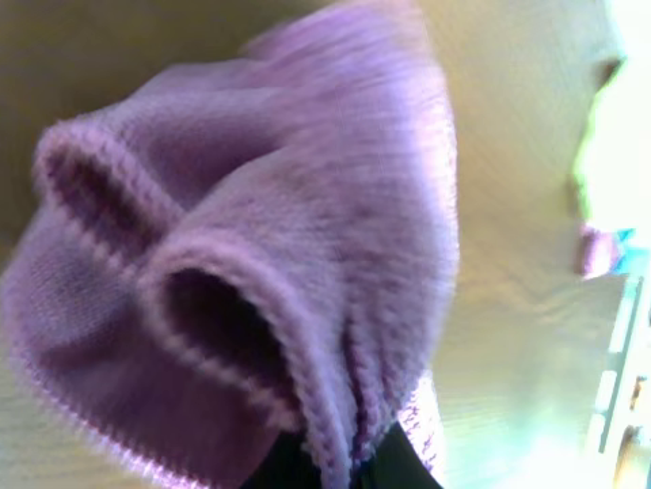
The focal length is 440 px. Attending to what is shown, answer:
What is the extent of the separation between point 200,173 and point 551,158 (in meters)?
0.37

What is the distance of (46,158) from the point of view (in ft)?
0.38

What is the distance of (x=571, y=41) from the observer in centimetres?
38.0

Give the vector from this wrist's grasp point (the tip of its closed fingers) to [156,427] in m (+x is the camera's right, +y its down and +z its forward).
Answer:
(-0.043, 0.011, 0.013)

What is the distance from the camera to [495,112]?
0.976 feet

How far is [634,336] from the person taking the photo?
3.433 ft

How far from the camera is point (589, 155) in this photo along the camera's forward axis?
1.496 feet

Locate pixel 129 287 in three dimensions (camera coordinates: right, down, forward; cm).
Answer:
(-5.4, 1.2, 12.3)

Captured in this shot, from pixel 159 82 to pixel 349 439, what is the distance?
11.3 cm

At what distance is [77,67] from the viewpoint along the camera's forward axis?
4.65 inches

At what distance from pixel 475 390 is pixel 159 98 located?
1.081 feet

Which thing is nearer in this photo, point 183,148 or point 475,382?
point 183,148

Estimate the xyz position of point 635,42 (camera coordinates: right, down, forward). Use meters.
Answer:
(0.388, -0.253, 0.536)

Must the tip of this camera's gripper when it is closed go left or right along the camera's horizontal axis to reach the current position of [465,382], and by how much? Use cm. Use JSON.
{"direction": "right", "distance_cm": 10.8}

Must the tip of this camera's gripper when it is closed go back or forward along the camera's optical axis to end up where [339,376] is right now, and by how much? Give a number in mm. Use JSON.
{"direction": "back", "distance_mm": 21}

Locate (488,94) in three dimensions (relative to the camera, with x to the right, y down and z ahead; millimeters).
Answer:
(108, -99, 287)

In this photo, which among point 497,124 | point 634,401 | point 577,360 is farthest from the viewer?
point 634,401

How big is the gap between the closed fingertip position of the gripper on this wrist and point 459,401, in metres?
0.28

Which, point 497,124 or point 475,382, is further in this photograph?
point 475,382

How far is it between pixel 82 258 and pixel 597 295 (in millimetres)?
692

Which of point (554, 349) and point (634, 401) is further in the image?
point (634, 401)

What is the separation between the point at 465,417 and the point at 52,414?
308 mm

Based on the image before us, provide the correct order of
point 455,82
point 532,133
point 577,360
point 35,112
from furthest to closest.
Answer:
point 577,360 > point 532,133 > point 455,82 > point 35,112

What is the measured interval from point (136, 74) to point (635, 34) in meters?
0.62

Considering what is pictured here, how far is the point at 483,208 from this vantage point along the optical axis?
1.012 feet

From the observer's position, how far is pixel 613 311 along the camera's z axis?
749 mm

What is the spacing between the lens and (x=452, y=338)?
1.011ft
